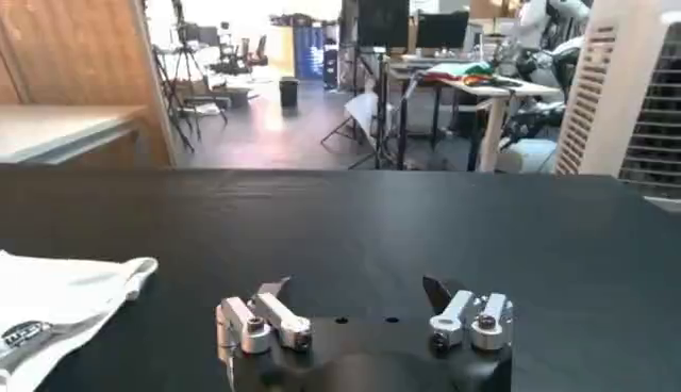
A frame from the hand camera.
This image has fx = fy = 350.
The range from the camera to the spot at (401,258) is 390 millimetres.
The range from the camera to the spot at (3,113) is 1071 millimetres.
The range from the camera to the spot at (105,74) is 1241 millimetres.
The range from the camera to the spot at (182,197) is 530 millimetres.
The range from the camera to the spot at (79,28) is 1191 millimetres.
The range from the camera to the spot at (412,71) is 2312 millimetres.
